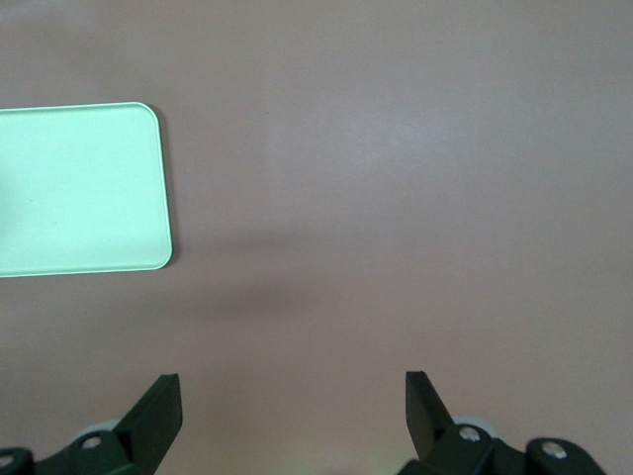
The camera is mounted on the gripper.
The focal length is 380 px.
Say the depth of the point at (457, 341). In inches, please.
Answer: about 25.5 in
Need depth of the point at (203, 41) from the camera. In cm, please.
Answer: about 58.1 cm
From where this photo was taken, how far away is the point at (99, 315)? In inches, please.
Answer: about 25.5 in
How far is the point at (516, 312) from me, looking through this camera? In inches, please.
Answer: about 25.2 in
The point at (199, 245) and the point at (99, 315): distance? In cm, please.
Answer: about 21.4 cm
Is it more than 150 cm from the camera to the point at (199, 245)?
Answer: no
